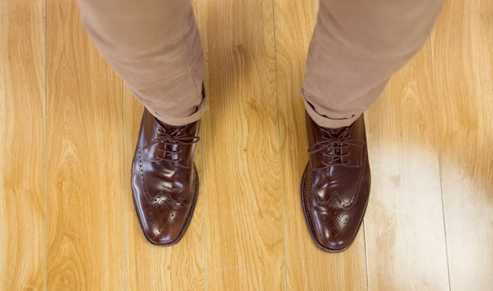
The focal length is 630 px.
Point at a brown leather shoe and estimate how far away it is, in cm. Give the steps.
Position in the image: (335, 183)
Opposite edges: (332, 251), (339, 128)
Span in pixels = √((339 - 332)² + (251 - 128)²) = 123 px
Actual span ≈ 19.5 cm
Depth = focal length × actual span / span in pixels = 630 × 19.5 / 123 = 99.9 cm
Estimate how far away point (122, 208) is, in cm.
103.5
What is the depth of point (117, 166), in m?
1.05
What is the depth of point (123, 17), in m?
0.67
